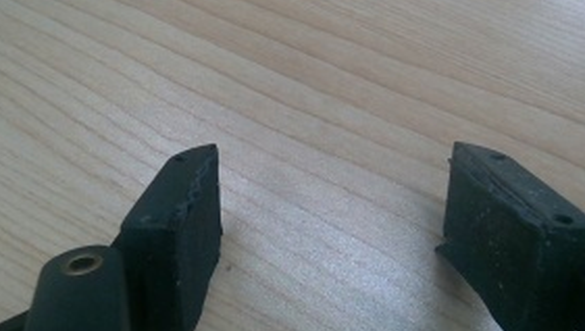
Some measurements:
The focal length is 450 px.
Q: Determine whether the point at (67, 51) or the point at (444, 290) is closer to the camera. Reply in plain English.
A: The point at (444, 290) is nearer the lens.
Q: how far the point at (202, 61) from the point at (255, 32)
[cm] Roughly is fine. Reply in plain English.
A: My estimate is 2 cm.
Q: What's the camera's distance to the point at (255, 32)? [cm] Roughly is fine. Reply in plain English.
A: It's roughly 15 cm from the lens.
